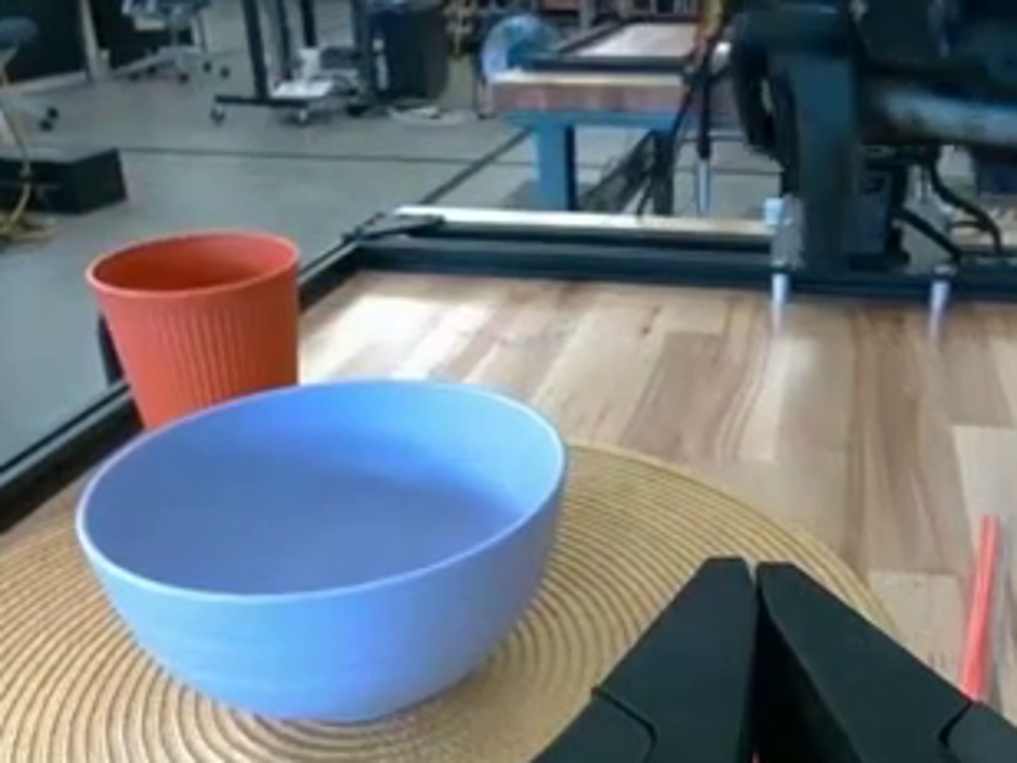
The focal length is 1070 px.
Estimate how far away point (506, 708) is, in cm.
35.3
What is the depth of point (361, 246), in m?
0.806
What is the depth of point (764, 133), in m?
0.375
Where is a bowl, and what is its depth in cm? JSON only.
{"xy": [315, 533], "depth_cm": 39.6}
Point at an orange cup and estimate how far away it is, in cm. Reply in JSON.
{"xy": [189, 328], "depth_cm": 41.3}
